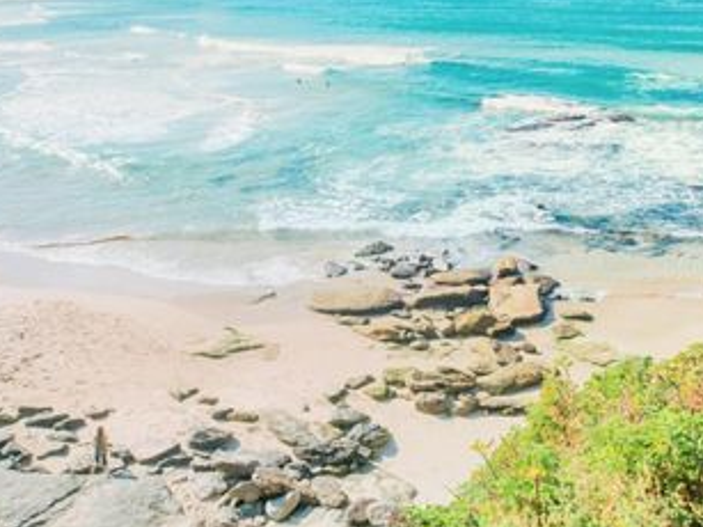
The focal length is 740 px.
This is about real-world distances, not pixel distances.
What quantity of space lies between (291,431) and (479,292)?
7.49m

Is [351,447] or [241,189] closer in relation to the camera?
[351,447]

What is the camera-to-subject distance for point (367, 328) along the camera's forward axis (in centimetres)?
1899

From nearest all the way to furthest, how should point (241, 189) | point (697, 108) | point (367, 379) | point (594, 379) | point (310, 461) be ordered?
point (594, 379), point (310, 461), point (367, 379), point (241, 189), point (697, 108)

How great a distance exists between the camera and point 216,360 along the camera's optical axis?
18.2m

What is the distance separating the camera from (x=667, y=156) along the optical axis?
3153cm

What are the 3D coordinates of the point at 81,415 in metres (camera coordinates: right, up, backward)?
(-5.66, -3.21, -16.44)

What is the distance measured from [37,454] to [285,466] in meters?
4.99

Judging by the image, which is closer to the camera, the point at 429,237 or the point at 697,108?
the point at 429,237

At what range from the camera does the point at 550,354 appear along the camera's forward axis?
675 inches

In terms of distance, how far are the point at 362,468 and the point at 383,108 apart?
107ft

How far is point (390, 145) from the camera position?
36055mm

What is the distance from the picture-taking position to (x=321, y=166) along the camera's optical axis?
33.2 metres

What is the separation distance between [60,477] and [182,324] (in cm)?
648

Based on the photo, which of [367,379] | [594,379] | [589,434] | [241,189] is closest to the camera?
[589,434]

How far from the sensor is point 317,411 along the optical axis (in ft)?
52.0

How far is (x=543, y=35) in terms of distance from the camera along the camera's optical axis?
73.2 meters

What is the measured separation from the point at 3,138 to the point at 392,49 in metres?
39.8

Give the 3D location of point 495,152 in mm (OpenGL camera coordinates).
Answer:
(6862, 5245, -33949)

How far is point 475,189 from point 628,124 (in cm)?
1276

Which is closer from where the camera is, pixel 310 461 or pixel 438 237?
pixel 310 461

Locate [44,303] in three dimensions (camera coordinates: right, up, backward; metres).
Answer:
(-8.33, -1.07, -21.26)

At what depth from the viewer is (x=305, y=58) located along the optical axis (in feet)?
213
